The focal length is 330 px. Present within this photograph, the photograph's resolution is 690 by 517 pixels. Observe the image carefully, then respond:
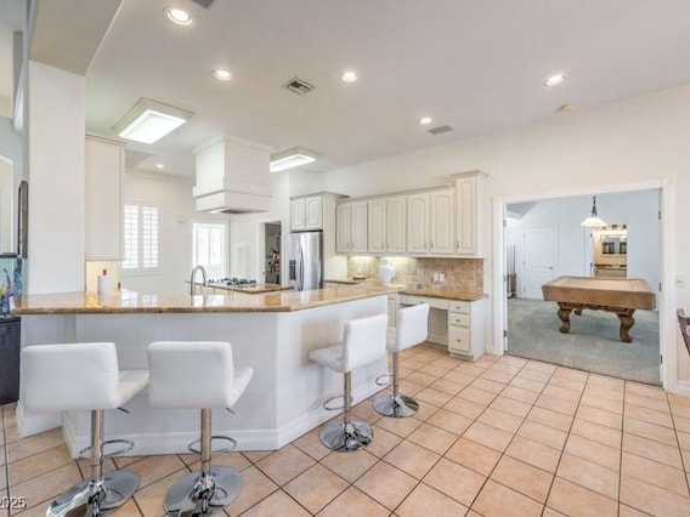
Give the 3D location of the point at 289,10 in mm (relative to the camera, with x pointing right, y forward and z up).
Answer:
(-366, 2172, 1651)

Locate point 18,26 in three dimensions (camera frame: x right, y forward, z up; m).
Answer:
(-2.68, 2.70, 1.91)

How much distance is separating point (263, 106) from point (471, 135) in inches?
113

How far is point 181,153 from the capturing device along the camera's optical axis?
5.30m

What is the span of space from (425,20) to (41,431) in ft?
13.8

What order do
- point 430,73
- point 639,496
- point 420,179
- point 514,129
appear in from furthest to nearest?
1. point 420,179
2. point 514,129
3. point 430,73
4. point 639,496

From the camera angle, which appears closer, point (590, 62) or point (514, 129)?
point (590, 62)

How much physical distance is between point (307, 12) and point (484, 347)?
171 inches

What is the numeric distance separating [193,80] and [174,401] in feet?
9.09

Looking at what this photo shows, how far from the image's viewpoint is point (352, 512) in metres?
1.80

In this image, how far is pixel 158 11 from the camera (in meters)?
2.16

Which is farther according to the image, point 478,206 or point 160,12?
point 478,206

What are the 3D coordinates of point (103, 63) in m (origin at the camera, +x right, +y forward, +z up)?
(-2.03, 2.77, 1.64)

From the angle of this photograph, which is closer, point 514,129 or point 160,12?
point 160,12

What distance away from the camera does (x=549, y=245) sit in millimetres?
9280

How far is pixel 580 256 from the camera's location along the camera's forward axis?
8869 millimetres

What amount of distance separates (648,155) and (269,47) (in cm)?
395

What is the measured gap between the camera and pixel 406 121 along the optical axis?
409cm

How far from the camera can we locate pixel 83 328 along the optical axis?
219cm

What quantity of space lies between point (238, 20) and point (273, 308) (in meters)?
2.00

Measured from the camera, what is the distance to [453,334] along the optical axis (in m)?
4.35

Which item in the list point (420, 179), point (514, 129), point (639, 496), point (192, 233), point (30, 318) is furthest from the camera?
point (192, 233)

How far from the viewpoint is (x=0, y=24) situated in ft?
8.72
